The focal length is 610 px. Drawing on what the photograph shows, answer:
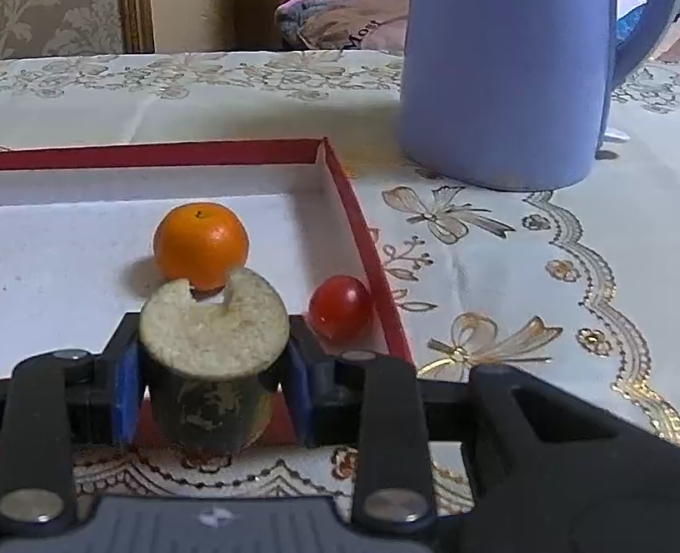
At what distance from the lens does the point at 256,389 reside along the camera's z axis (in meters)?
0.121

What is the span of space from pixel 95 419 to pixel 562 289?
0.256m

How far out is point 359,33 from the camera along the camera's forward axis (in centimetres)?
102.5

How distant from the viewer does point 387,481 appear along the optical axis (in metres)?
0.069

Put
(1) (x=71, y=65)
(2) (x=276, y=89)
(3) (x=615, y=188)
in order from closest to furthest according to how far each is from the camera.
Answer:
(3) (x=615, y=188) < (2) (x=276, y=89) < (1) (x=71, y=65)

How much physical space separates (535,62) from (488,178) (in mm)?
79

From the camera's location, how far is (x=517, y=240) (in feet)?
1.099

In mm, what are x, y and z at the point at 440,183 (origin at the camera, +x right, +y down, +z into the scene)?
(64, -57, 388)

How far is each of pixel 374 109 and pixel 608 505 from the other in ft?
1.511

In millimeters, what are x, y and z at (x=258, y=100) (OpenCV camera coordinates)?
(-67, -147, 503)

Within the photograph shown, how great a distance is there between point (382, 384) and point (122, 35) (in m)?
1.110

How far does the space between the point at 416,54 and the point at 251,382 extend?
33.0cm

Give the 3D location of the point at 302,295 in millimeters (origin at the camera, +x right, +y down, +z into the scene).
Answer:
(-17, 9, 288)

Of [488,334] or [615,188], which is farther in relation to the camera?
[615,188]

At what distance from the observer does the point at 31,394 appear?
80 mm

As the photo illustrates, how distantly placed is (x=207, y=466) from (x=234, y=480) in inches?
0.44

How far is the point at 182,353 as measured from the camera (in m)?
0.118

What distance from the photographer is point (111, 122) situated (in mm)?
451

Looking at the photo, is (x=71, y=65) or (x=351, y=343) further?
(x=71, y=65)

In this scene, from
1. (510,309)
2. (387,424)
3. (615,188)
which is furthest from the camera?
(615,188)

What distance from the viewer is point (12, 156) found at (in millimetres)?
323

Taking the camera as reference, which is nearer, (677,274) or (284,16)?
(677,274)

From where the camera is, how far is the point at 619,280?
305mm
